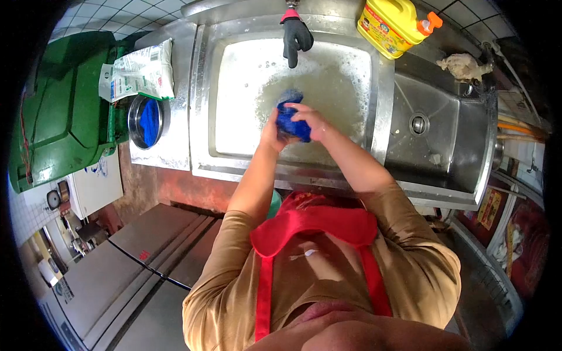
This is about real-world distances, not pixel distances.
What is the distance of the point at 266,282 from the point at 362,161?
0.301m

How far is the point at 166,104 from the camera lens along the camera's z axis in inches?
19.30

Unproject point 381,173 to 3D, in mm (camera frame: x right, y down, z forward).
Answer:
(203, -11, 330)

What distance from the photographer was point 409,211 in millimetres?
242

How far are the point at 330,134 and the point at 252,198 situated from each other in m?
0.230

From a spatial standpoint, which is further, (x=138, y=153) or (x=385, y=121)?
(x=138, y=153)

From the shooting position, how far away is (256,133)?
588 mm

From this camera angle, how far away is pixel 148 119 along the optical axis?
17.88 inches

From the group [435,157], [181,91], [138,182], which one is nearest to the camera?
[181,91]

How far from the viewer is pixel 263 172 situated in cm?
40.3

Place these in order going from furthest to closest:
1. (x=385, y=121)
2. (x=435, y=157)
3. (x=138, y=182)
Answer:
(x=138, y=182)
(x=435, y=157)
(x=385, y=121)

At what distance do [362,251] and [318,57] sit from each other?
0.550 m

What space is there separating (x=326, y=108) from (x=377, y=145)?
8.28 inches

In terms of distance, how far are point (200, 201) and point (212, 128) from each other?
108.6cm

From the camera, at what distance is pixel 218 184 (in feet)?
4.476

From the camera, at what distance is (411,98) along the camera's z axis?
21.49 inches

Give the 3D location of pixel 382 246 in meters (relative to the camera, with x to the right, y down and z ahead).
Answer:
(0.135, 0.092, 0.205)

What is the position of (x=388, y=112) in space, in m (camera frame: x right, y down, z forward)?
(0.294, -0.184, 0.412)

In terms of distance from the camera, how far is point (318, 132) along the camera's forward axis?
1.421ft

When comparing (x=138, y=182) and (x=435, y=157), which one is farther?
(x=138, y=182)

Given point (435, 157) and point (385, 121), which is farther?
point (435, 157)

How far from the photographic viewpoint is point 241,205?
1.179ft

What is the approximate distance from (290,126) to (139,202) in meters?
1.992
